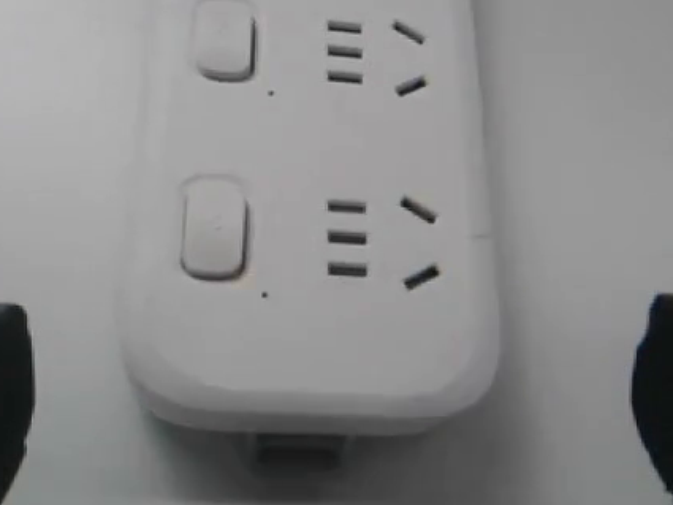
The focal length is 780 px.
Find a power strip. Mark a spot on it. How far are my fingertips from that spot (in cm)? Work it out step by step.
Where the fingertips would meet: at (340, 385), depth ~ 12.0 cm
Power strip: at (312, 292), depth ~ 14.2 cm
Ahead = object depth - fingertip depth = 14.2 - 12.0 = 2.2 cm
Right of the fingertips ~ -0.5 cm
Down from the fingertips ~ -1.1 cm
Straight-line distance = sqrt(ahead**2 + right**2 + down**2) = sqrt(2.2**2 + (-0.5)**2 + (-1.1)**2) = 2.5 cm
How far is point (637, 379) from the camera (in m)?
0.122
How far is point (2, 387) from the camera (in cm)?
11.1
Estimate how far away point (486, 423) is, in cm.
16.8
